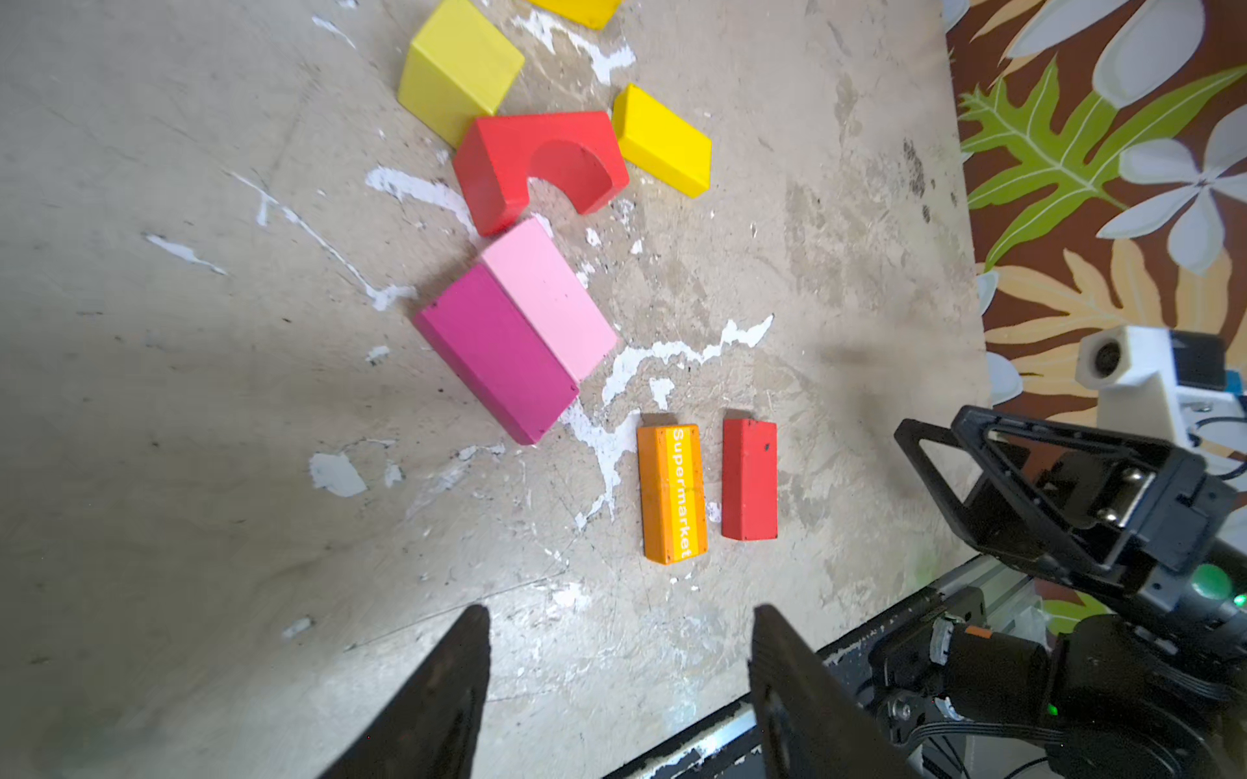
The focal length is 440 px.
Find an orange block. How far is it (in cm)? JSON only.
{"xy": [669, 447], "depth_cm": 20.3}
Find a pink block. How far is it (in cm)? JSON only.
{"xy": [474, 326], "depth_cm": 15.6}
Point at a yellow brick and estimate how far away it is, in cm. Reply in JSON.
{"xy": [465, 63], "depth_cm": 14.8}
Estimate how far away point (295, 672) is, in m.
0.130
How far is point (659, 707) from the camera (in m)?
0.203
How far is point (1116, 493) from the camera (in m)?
0.202
